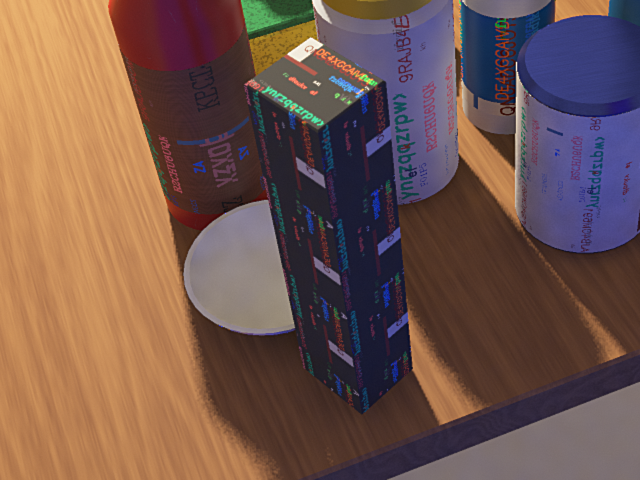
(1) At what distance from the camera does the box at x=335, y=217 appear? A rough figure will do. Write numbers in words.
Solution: five hundred two millimetres
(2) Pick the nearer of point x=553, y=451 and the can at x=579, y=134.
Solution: the can at x=579, y=134
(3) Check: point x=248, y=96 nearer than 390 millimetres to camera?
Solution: no
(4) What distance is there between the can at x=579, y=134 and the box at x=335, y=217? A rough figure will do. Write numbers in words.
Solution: one hundred fifty-six millimetres
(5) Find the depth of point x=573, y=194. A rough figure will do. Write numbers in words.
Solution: six hundred twenty-five millimetres
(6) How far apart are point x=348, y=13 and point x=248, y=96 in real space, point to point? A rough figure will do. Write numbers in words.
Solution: one hundred thirty millimetres
